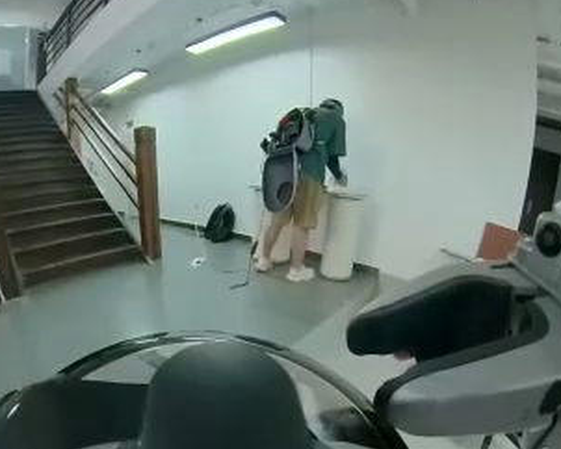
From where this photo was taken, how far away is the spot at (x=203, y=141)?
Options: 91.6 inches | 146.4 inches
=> 146.4 inches
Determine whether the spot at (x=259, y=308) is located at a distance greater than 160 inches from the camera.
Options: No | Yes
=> No
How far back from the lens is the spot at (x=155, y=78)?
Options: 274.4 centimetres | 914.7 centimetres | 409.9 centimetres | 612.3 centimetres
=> 409.9 centimetres
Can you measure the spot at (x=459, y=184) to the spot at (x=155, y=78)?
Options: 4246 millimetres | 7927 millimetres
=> 4246 millimetres
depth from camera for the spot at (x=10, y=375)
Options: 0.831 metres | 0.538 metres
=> 0.831 metres
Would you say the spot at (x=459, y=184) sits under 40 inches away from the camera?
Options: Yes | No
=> No
